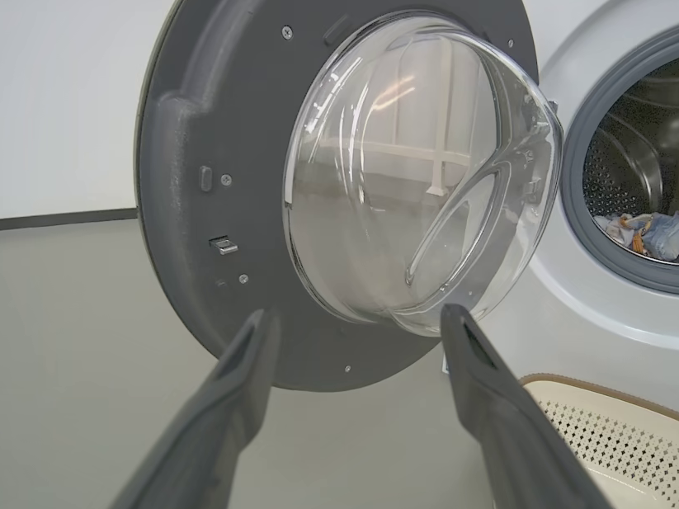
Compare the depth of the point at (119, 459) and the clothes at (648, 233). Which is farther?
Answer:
The point at (119, 459).
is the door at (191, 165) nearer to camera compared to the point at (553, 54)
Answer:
Yes.
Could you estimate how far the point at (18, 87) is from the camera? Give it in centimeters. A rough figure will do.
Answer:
128 centimeters.
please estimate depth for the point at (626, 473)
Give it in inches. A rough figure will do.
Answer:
23 inches.
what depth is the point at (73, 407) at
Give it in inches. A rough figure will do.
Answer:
31 inches.
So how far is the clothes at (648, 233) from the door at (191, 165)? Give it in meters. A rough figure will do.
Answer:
0.65 meters.
